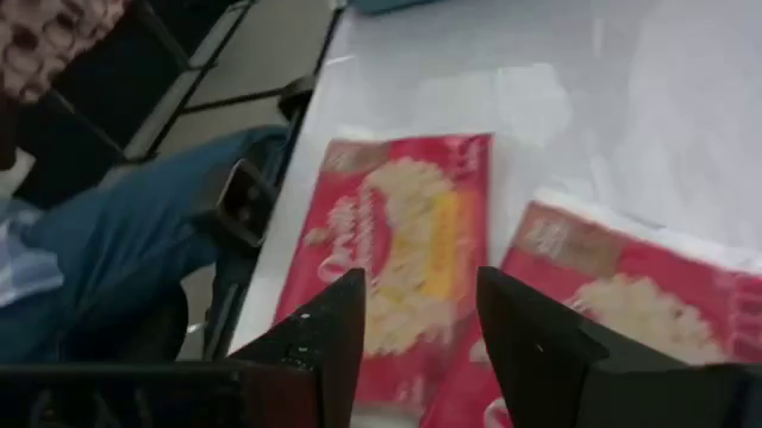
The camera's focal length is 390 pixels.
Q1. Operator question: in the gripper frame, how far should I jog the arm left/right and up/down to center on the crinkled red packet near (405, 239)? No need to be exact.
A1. right by 1 millimetre, then down by 26 millimetres

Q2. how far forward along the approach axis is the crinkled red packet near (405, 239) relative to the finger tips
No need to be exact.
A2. 87 millimetres

